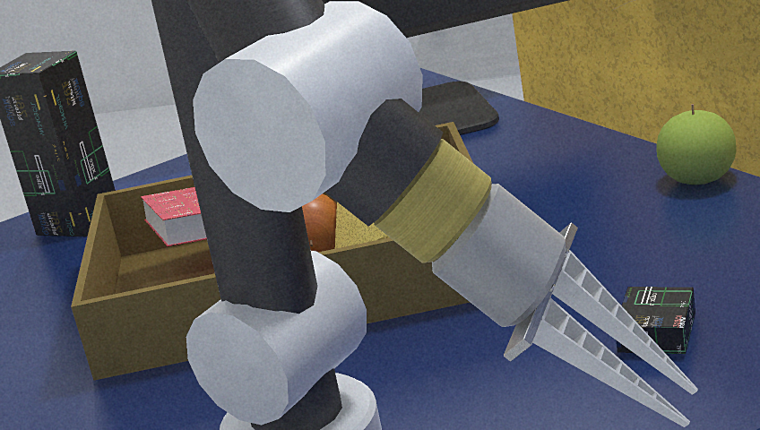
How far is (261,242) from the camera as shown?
912 millimetres

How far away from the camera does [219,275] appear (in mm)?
940

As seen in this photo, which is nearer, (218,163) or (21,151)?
(218,163)

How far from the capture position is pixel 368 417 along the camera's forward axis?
3.245 feet

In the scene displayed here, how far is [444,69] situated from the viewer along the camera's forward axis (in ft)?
9.484

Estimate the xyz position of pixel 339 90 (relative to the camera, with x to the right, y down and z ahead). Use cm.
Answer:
(-2.2, -6.7, 72.1)

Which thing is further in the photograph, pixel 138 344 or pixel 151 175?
pixel 151 175

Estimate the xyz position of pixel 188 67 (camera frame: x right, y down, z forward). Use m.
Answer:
(-0.124, -0.095, 0.863)

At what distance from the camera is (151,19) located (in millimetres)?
4405

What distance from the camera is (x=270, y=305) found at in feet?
3.062

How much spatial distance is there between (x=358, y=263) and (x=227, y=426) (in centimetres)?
22.0

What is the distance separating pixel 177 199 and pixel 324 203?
14.4 centimetres

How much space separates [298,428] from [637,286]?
0.356 metres

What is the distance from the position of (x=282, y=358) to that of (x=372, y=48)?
0.862 ft

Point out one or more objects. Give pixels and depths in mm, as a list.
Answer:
- box (54,141): 1444 mm

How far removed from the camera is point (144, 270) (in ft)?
4.497

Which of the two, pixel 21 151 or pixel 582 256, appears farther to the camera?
pixel 21 151

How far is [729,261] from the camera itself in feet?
3.867
